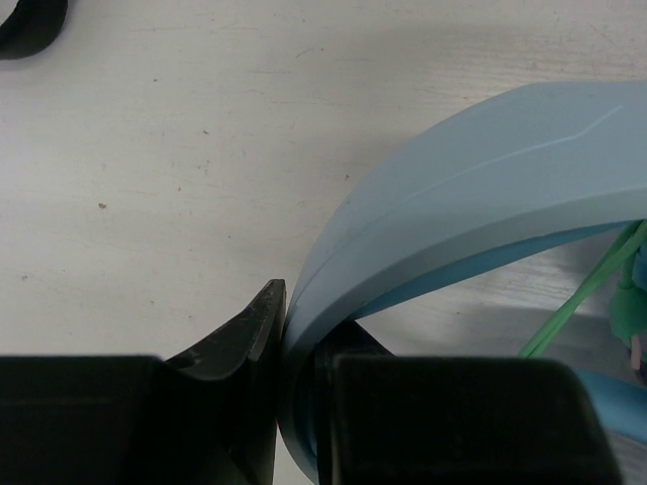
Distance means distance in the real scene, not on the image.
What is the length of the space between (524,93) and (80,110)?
291mm

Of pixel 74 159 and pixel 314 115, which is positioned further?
pixel 74 159

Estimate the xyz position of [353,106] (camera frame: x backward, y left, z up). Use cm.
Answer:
(-21.6, -2.0, 7.6)

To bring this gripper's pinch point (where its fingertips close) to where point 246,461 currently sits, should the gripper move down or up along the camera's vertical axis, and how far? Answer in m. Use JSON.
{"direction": "down", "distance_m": 0.023}

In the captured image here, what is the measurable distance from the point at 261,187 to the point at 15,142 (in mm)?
212

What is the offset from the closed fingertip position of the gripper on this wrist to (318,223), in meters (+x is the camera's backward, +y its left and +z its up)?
(-0.090, -0.007, 0.030)

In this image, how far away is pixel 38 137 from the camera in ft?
0.969

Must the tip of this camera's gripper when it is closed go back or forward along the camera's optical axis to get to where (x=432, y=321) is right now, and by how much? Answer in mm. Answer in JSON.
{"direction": "forward", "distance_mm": 82}

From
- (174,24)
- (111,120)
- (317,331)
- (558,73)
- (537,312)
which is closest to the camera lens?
(317,331)

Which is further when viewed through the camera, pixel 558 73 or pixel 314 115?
pixel 314 115

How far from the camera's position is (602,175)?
0.212 ft

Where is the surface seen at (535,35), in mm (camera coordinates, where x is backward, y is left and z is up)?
(-181, -101, 97)

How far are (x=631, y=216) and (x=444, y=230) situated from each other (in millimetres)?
29

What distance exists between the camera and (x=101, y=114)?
27.2cm

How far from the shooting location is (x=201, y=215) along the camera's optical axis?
0.265 m

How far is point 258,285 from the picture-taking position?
10.41 inches

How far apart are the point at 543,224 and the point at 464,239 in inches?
0.50

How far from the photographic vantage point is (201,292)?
11.07 inches

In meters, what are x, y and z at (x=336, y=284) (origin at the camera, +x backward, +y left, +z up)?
(-0.084, -0.004, -0.008)

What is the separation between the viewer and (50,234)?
0.317 meters

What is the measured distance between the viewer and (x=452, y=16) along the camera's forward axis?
0.624ft

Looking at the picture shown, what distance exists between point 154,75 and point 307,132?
0.110 meters

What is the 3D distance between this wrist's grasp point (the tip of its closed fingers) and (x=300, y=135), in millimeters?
114

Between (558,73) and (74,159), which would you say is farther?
(74,159)

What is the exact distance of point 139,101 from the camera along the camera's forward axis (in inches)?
10.20

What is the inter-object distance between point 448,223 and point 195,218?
222 millimetres

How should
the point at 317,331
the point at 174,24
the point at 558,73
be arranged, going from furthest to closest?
the point at 174,24 → the point at 558,73 → the point at 317,331
